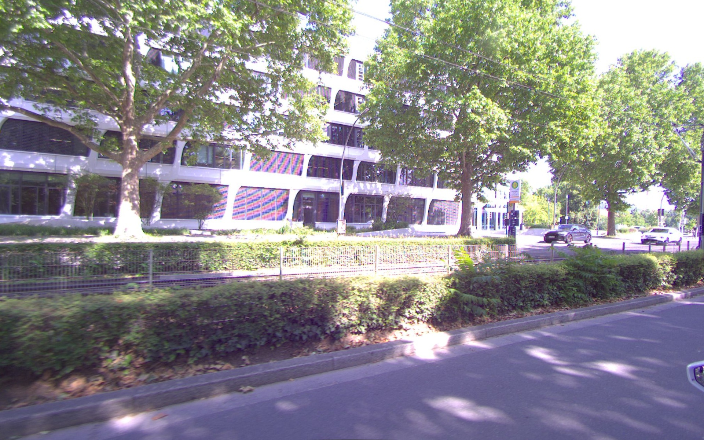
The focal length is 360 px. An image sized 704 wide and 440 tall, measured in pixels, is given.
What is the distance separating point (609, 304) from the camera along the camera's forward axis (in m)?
6.90

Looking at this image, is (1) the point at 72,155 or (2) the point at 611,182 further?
(2) the point at 611,182

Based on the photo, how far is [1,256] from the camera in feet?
26.5

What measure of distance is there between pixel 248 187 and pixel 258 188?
0.89 meters

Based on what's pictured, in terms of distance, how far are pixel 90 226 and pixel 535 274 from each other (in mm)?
24106

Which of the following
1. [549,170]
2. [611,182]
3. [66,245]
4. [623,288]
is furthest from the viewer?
[549,170]

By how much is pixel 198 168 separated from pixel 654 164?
4726cm

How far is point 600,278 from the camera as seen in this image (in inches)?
294

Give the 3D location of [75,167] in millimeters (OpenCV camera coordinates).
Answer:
(-21113, -3998, 27327)

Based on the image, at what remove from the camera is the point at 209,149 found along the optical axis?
3245cm

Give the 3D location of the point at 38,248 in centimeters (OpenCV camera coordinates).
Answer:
(-735, 57, 840)

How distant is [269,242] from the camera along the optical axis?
11083 mm

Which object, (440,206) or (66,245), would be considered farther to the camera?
(440,206)

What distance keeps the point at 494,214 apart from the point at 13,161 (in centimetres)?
7632

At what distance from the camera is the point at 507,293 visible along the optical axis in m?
6.14

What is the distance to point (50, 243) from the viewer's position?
8506mm

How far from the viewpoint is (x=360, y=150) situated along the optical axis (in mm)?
39669

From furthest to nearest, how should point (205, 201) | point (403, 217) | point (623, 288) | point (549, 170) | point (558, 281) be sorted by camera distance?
point (549, 170), point (403, 217), point (205, 201), point (623, 288), point (558, 281)

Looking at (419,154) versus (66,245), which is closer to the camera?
(66,245)

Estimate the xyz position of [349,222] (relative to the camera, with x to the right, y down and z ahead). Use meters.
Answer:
(-0.54, -0.07, 36.29)

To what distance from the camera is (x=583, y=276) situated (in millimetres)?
7232

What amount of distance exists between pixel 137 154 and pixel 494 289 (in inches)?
804

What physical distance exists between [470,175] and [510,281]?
97.0ft
